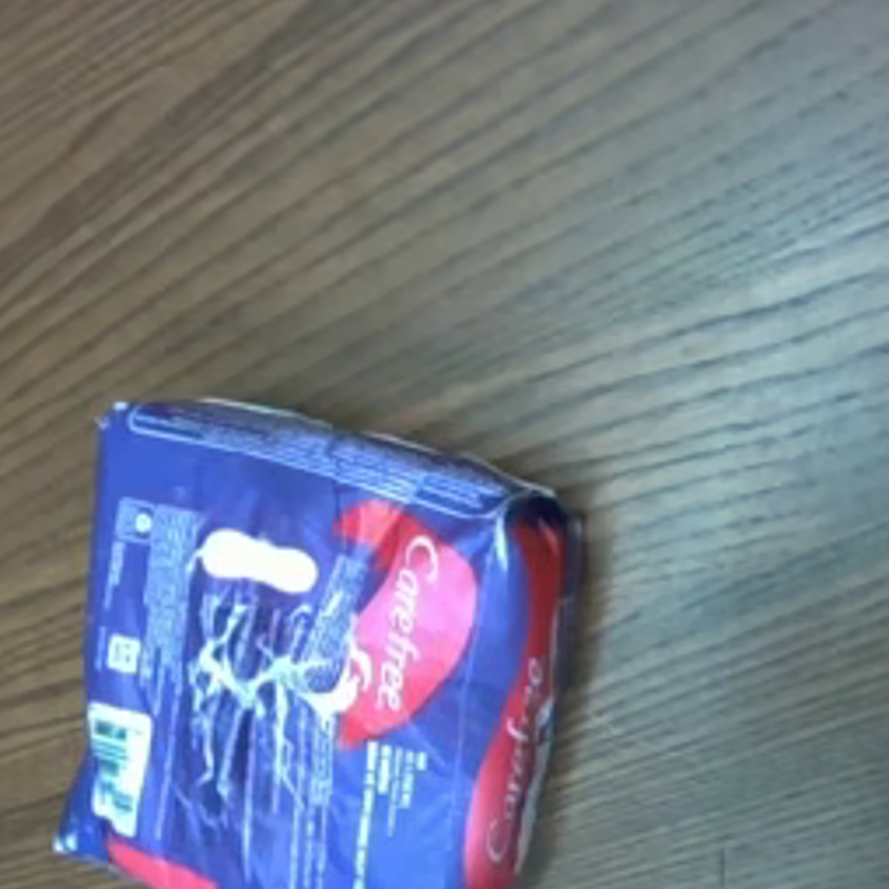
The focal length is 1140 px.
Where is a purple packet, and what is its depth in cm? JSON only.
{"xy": [334, 572], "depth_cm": 26.6}
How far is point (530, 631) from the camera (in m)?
0.26
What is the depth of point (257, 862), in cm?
28.1
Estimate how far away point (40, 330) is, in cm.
35.9
